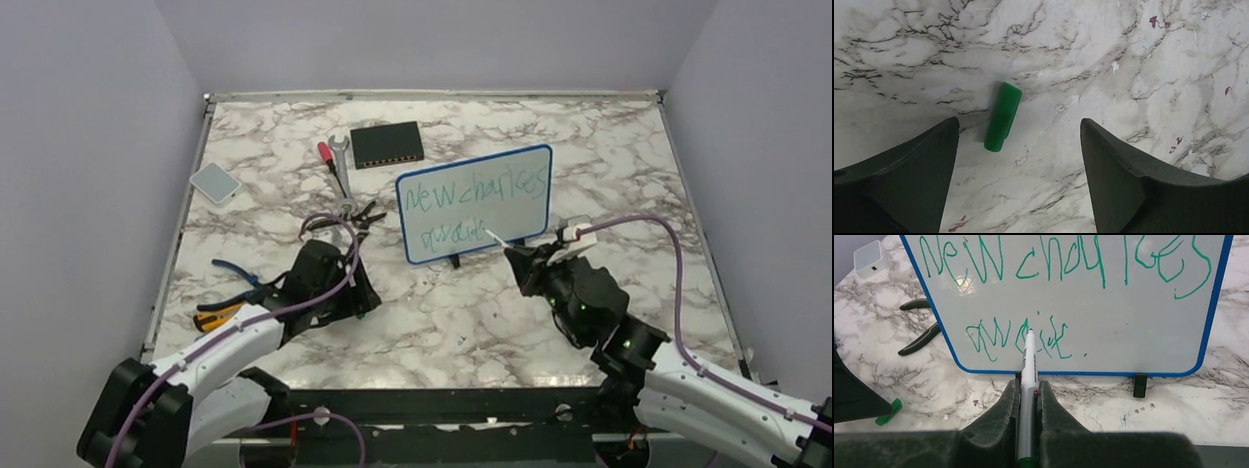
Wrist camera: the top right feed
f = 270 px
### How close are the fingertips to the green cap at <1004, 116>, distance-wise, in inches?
0.4 in.

